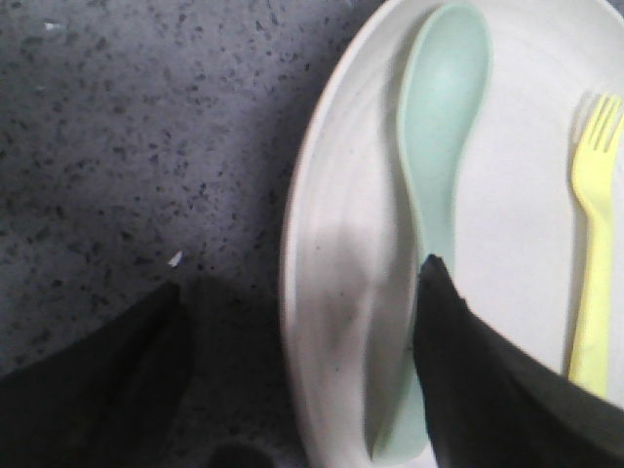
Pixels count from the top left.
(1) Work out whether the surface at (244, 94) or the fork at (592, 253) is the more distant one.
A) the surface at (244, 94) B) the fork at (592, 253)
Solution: B) the fork at (592, 253)
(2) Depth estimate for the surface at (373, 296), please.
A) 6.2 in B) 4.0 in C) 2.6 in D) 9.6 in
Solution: A) 6.2 in
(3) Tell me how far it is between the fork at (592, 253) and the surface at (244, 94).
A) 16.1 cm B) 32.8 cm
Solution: A) 16.1 cm
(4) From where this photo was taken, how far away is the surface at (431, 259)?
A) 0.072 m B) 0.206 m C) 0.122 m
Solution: C) 0.122 m
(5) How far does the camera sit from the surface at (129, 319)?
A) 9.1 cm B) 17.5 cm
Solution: A) 9.1 cm
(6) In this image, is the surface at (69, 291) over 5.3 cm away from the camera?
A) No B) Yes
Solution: B) Yes
